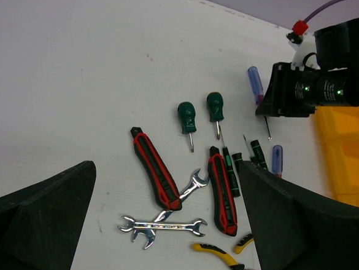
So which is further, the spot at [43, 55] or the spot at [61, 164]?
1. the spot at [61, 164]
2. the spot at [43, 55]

2

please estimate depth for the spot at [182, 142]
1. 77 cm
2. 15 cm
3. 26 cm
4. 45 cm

4

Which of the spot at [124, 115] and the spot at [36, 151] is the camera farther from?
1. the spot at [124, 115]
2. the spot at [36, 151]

1

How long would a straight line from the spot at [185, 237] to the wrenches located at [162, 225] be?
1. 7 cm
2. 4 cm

2

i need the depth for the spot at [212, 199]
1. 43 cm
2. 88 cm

1

